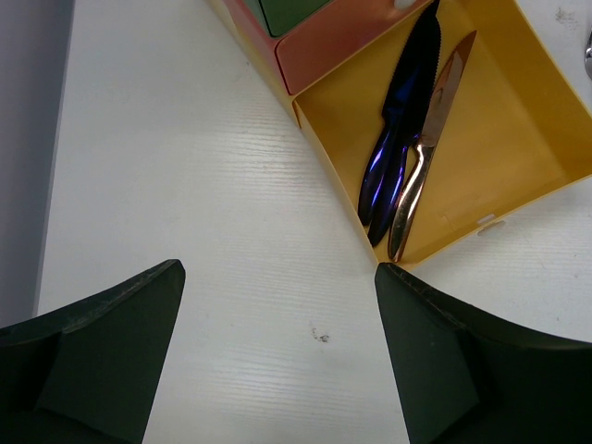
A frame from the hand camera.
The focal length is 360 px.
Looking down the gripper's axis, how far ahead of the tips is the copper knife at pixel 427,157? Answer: around 0.168 m
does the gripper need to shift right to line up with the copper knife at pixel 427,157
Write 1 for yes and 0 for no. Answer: 1
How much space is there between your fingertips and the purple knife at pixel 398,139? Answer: around 0.218 m
